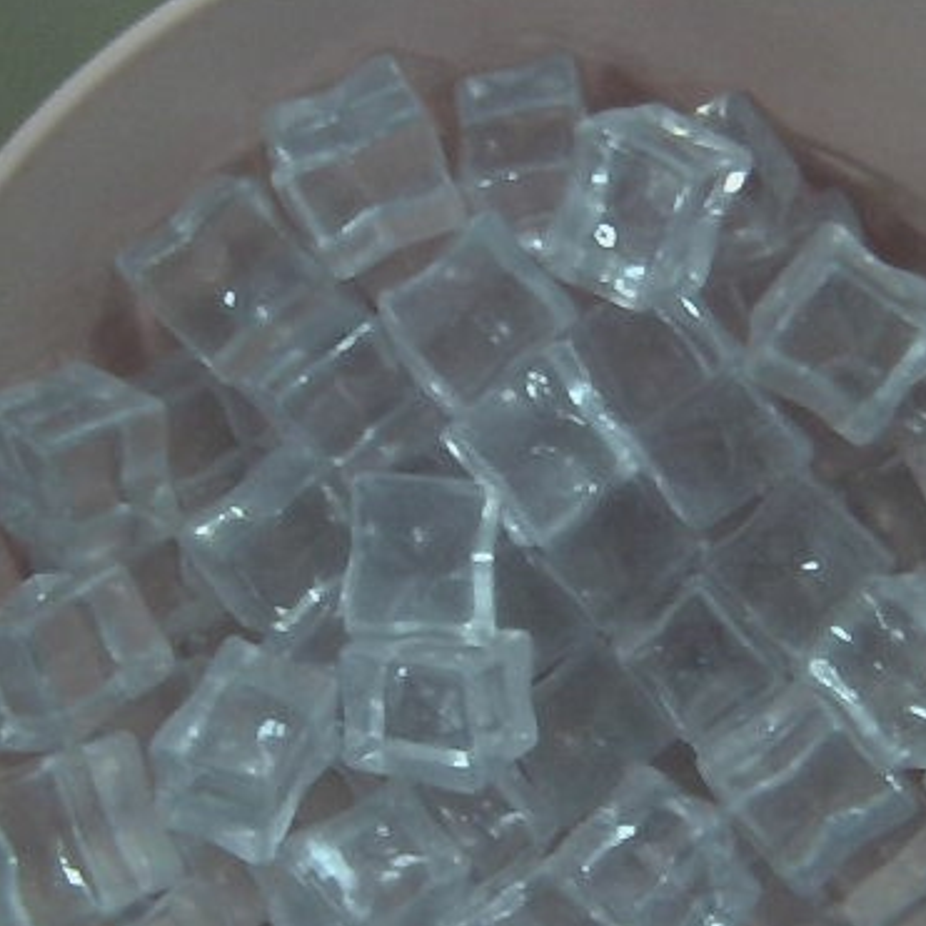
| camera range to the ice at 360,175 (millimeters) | 175 |
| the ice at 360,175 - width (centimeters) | 2.5 |
